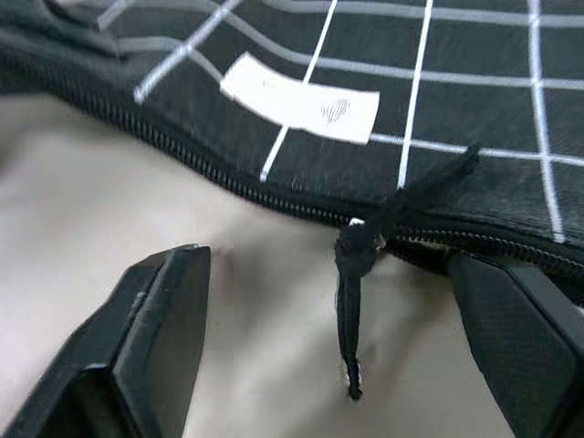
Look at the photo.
true distance the spot at (200, 131) to the small white label at (301, 98) (millimetres) ... 38
the small white label at (301, 98) distance to camera (millimetres) ... 123
Distance (the spot at (208, 252), the spot at (154, 202)) (millimetres) ... 42
the spot at (203, 161) ↔ the spot at (343, 291) distance (millimetres) ... 56
estimated 3D distance, the spot at (244, 418) to the spot at (388, 71) (millimetres) ... 120
